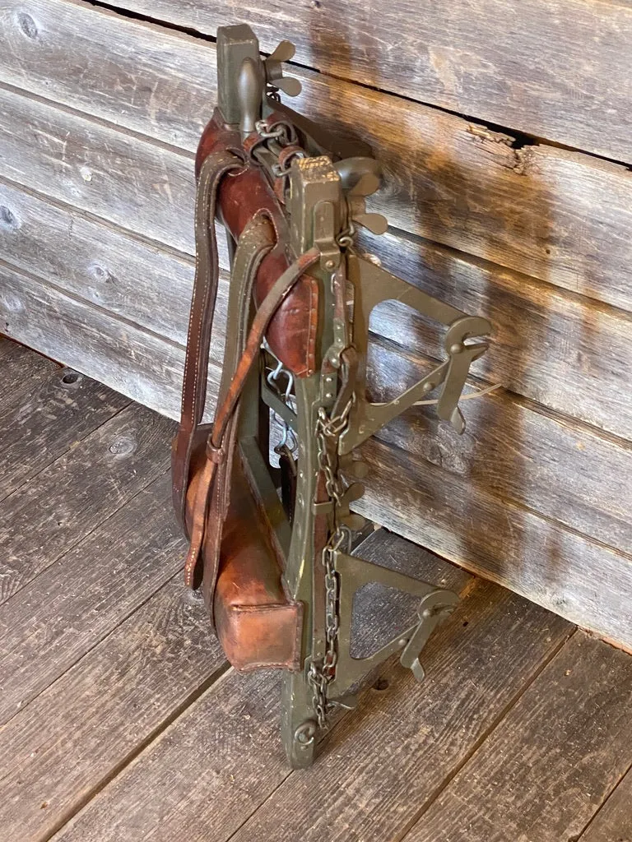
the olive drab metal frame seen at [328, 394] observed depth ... 1.47 metres.
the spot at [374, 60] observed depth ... 1.57 metres.
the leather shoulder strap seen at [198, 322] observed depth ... 1.63 metres.
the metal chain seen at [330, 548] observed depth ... 1.58 metres.
